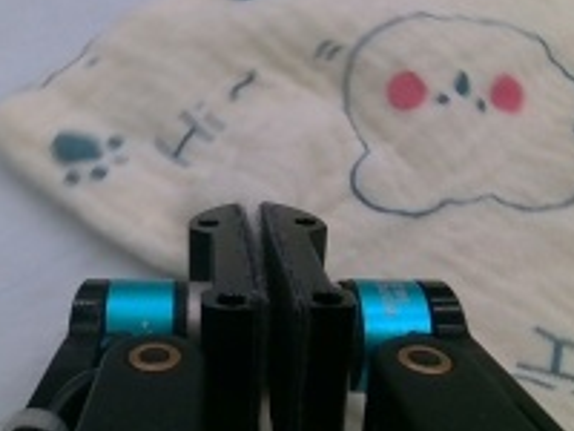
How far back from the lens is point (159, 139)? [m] 0.134 m, roughly.
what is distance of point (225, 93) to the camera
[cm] It's 14.3 cm away.
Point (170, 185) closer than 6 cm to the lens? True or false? False
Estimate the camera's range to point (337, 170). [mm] 120 mm from the camera.
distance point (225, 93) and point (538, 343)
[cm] About 8.1 cm.
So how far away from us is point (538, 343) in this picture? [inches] The depth is 4.5 in.
